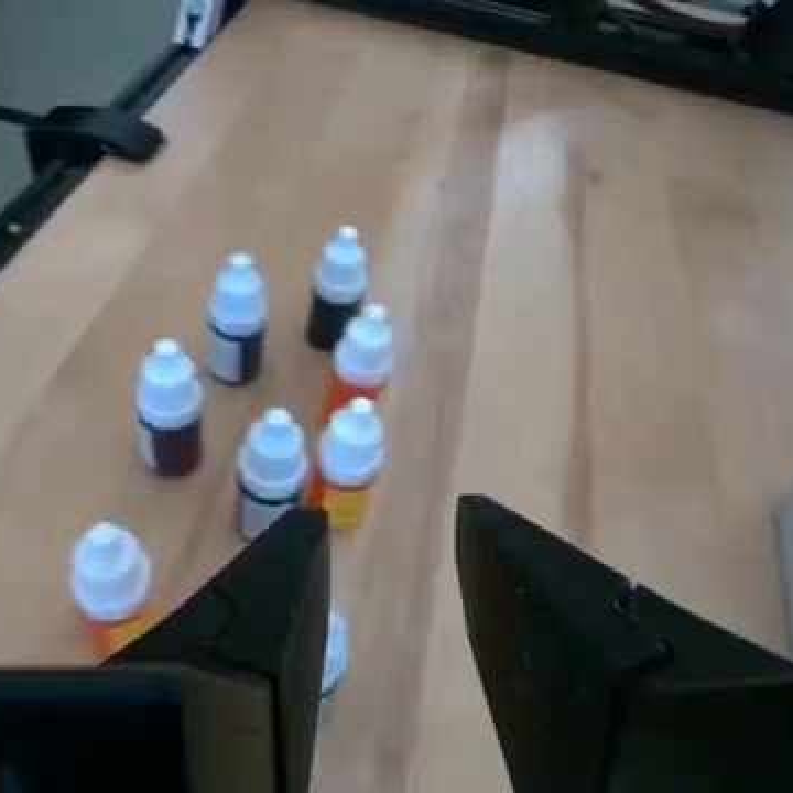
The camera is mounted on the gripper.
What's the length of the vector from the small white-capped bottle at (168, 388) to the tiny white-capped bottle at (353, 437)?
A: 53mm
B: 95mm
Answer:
A: 53mm
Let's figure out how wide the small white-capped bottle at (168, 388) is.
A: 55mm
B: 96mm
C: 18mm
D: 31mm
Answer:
C: 18mm
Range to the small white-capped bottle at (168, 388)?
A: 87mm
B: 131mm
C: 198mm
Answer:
C: 198mm
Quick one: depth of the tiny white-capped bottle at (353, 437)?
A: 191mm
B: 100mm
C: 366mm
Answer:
A: 191mm
